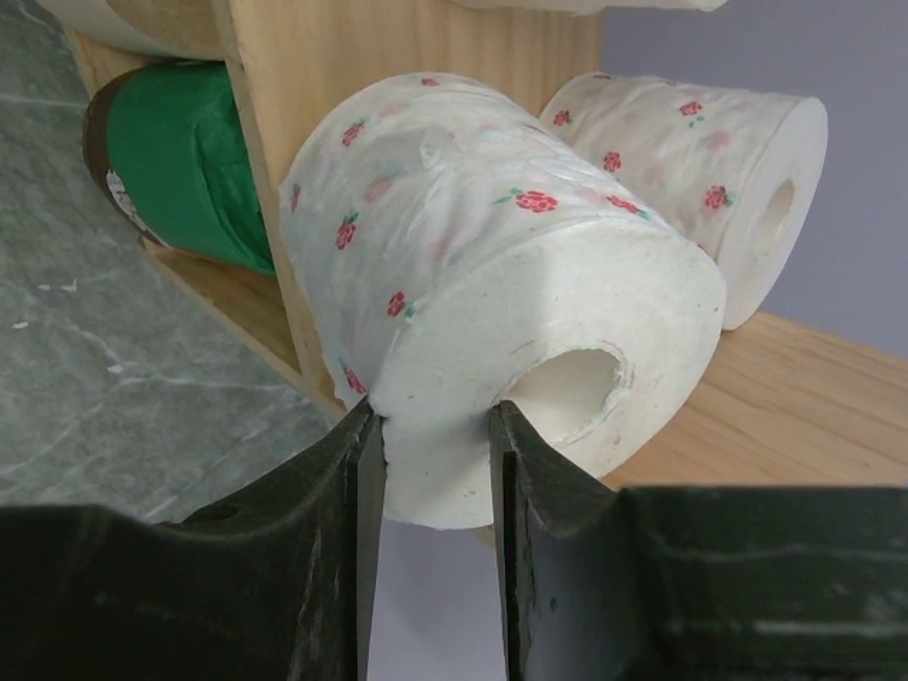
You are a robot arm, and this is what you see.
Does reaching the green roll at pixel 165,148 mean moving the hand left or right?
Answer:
left
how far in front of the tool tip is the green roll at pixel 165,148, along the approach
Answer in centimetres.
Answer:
~16.4 centimetres
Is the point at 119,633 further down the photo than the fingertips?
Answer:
yes
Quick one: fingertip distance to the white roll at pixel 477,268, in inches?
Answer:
~1.8 inches
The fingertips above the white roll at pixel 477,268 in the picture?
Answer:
no
